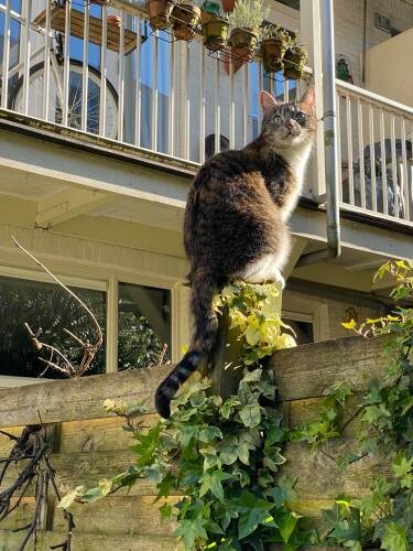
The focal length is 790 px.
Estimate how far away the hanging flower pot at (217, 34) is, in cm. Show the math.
Edge pixels: (215, 16), (215, 52)
Actual size ~ 24.3 cm
Size in the image = 52 - 16 = 36 px
Distance from the camera = focal length * actual size / size in the image = 790 * 24.3 / 36 = 533.2 cm
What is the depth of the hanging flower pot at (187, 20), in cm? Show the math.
Edge pixels: (185, 3), (185, 41)
Actual size ~ 25.2 cm
Size in the image = 41 - 3 = 38 px
Distance from the camera = focal length * actual size / size in the image = 790 * 25.2 / 38 = 523.9 cm
